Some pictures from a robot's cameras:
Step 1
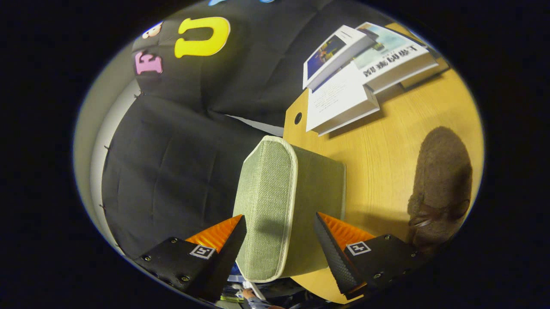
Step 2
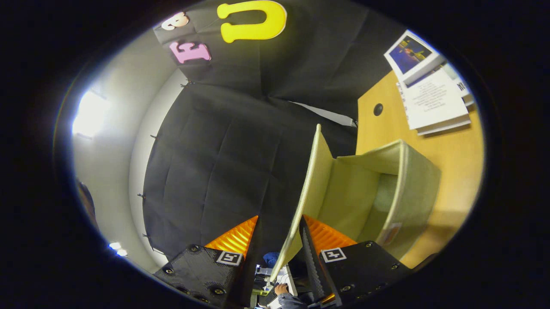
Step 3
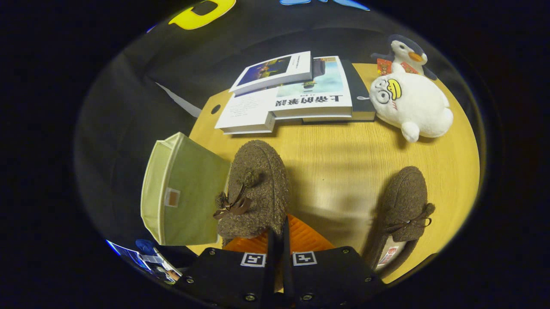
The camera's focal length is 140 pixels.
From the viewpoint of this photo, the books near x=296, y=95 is 269 mm away.
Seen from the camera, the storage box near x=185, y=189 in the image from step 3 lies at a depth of 227 mm.
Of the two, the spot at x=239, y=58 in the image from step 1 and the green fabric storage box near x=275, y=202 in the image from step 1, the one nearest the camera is the green fabric storage box near x=275, y=202 in the image from step 1.
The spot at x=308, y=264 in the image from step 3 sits 54 mm from the camera.
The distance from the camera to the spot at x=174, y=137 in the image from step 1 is 793 mm.
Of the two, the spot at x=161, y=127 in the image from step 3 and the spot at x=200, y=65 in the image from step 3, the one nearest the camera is the spot at x=200, y=65 in the image from step 3.
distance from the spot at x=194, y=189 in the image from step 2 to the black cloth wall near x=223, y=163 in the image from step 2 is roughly 330 mm
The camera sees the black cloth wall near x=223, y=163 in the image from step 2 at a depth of 902 mm.
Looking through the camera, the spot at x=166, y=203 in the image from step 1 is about 694 mm away.
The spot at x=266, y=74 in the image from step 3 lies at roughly 306 mm from the camera.
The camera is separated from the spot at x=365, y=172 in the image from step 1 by 215 mm.
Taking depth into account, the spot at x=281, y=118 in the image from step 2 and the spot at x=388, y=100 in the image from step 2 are 670 mm apart.
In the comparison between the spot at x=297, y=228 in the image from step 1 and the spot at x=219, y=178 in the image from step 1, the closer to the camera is the spot at x=297, y=228 in the image from step 1.
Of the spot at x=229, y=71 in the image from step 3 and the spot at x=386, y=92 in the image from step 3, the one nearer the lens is the spot at x=386, y=92 in the image from step 3.
